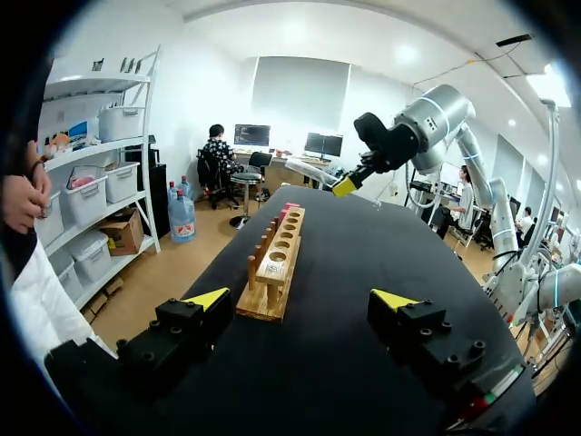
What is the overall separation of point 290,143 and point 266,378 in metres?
3.023

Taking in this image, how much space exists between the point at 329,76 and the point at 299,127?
999 mm

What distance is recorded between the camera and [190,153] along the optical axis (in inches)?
83.72

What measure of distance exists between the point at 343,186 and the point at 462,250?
3.286m

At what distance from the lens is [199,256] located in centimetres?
147.5

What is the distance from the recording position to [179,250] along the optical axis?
148.3cm

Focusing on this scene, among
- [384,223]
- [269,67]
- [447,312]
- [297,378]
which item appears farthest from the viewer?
[269,67]

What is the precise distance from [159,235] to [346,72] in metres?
3.315

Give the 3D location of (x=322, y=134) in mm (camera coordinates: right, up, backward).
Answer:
(349, 1305, -2647)

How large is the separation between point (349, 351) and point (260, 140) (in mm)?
2972

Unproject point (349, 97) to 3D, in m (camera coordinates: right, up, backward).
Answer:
(0.772, 1.898, -2.404)

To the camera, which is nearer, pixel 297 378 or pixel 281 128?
pixel 297 378

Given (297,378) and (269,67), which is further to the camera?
(269,67)

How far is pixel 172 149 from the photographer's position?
1769 mm

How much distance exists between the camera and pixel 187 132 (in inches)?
75.73

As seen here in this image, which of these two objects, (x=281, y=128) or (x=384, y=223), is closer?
(x=384, y=223)

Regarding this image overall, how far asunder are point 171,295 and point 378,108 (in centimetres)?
337.3

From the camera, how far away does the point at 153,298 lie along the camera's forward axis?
3.113ft

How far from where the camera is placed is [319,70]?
2.275 m

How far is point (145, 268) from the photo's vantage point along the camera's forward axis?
1.160 metres

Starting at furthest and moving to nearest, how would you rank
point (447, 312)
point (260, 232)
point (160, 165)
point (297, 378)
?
point (160, 165) → point (260, 232) → point (447, 312) → point (297, 378)

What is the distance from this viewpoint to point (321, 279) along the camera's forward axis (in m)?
0.348

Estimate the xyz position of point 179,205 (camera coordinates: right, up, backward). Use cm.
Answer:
(-107.9, 14.6, -147.4)
